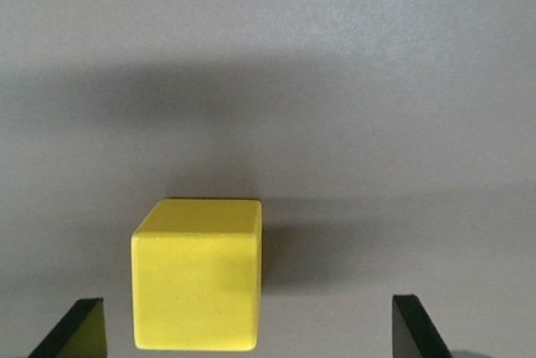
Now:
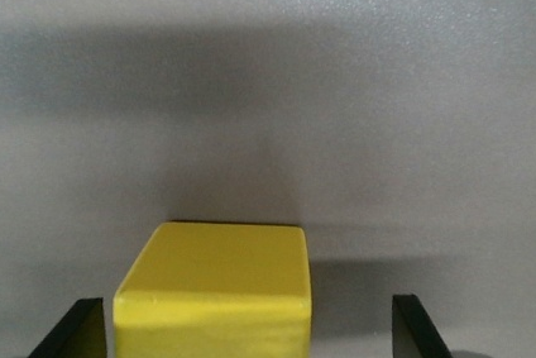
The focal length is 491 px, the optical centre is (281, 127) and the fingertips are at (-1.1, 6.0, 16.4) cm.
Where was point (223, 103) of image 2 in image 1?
[203, 116]
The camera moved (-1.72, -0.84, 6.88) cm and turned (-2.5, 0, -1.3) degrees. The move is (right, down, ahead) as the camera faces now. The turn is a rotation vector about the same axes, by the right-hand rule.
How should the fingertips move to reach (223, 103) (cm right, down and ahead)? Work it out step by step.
Same point in image 1: (203, 116)
Lens distortion: small
Corrected for the turn = (203, 116) rotated by (2.5, 0, 1.3) degrees = (203, 93)
Shift in x = 203 - 223 = -20 px
Pixels from centre = 203 - 281 = -78 px
Depth = (focal length * move right - pixels from centre * move ahead) / shift = (491 * (-1.72) - (-78) * 6.88) / (-20) = (-844.52 - (-536.64)) / (-20) = -307.88 / (-20) = 15.4 cm
Right of the camera = (x - centre x) * depth / focal length = (223 - 281) * 15.4 / 491 = -1.8 cm
Down from the camera = (y - centre y) * depth / focal length = (103 - 127) * 15.4 / 491 = -0.8 cm
From the fingertips = (right, down, depth) - fingertips = (-1.8, -0.8, 15.4) - (-1.1, 6.0, 16.4) = (-0.7, -6.8, -1.0) cm
Between the fingers? no
